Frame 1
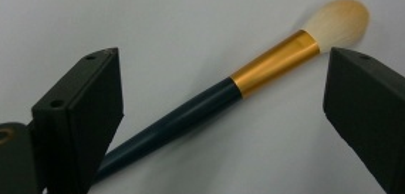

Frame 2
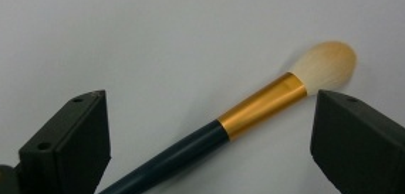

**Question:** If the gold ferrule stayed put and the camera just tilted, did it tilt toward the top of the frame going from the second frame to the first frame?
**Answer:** no

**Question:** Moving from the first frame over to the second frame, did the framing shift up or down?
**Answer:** up

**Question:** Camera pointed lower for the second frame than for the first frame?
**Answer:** no

